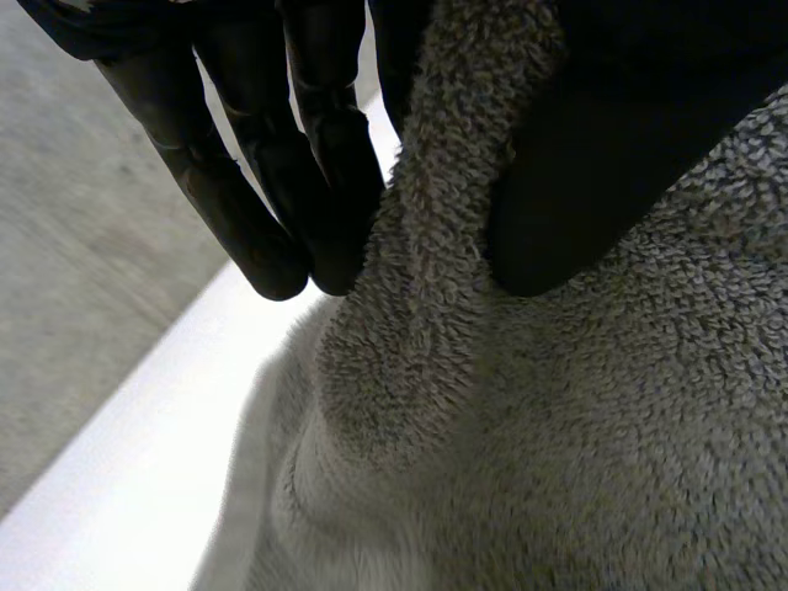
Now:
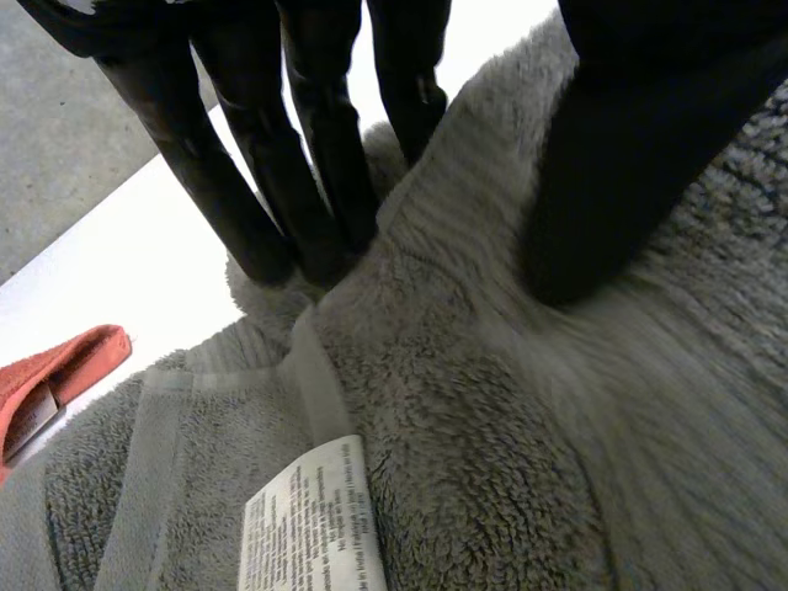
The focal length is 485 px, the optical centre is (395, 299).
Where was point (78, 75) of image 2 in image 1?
[63, 304]
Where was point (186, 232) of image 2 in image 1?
[164, 470]
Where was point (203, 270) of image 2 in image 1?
[176, 531]
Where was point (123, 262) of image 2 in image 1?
[106, 509]
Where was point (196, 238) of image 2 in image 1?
[173, 480]
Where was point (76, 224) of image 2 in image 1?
[70, 446]
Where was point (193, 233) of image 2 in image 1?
[171, 473]
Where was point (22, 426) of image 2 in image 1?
out of view
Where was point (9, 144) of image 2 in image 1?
out of view
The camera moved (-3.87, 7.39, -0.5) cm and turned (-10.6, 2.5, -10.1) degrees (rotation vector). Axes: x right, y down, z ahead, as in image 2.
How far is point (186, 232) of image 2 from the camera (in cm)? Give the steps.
Match in image 1: (164, 470)
Lens distortion: small
Corrected for the turn = (164, 470) rotated by (10.6, -2.5, 10.1) degrees = (129, 334)
Parallax in y = 334 - 232 = 102 px
Pixels from centre = 334 - 299 = 35 px
Depth = (focal length * move down - pixels from centre * move ahead) / parallax = (485 * 7.39 - 35 * (-0.5)) / 102 = (3584.15 - (-17.5)) / 102 = 3601.65 / 102 = 35.3 cm
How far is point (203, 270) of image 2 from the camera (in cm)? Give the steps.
Match in image 1: (176, 531)
Lens distortion: small
Corrected for the turn = (176, 531) rotated by (10.6, -2.5, 10.1) degrees = (136, 392)
Parallax in y = 392 - 270 = 122 px
Pixels from centre = 392 - 299 = 93 px
Depth = (focal length * move down - pixels from centre * move ahead) / parallax = (485 * 7.39 - 93 * (-0.5)) / 122 = (3584.15 - (-46.5)) / 122 = 3630.65 / 122 = 29.8 cm
